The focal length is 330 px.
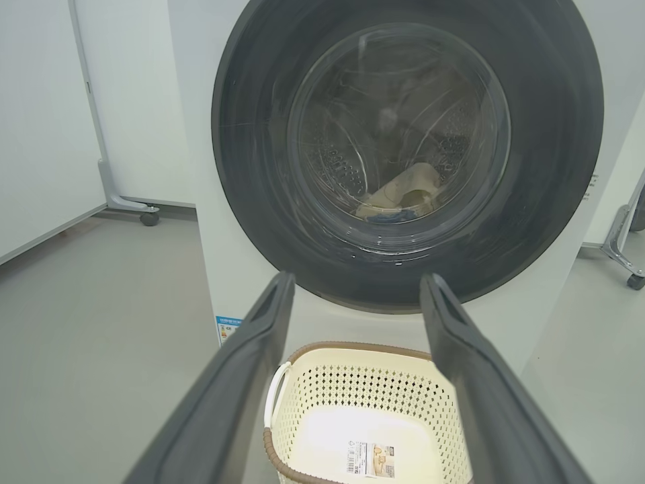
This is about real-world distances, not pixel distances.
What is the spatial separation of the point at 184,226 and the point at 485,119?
44.99 inches

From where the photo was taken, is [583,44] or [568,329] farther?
[568,329]

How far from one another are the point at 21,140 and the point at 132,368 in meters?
0.730

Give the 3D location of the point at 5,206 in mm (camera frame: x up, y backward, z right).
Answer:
(98, -933, -856)

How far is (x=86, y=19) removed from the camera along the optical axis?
99.6 cm

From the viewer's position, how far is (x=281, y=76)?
409 mm

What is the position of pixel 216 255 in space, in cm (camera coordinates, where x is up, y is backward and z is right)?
(-2.2, -56.1, -17.3)

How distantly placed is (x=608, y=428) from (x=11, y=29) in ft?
5.327

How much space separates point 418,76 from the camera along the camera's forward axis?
42.0cm

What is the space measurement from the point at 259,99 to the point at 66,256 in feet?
3.348

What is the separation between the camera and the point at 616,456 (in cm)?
51.3

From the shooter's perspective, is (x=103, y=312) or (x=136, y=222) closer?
(x=103, y=312)

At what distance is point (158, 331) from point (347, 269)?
0.547 metres

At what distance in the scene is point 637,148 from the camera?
93.6 centimetres

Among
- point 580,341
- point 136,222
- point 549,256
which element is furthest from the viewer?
point 136,222

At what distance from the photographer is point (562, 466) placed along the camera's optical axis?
0.049m

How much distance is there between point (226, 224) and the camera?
0.528 m

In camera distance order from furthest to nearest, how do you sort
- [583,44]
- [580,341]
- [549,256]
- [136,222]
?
[136,222], [580,341], [549,256], [583,44]

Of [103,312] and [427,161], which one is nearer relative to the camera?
[427,161]

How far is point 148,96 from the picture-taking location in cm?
107.6

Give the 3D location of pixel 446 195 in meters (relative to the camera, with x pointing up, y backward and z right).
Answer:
(0.070, -0.488, 0.191)

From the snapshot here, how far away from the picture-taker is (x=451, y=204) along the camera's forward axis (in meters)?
0.484

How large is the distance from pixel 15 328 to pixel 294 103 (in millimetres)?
864
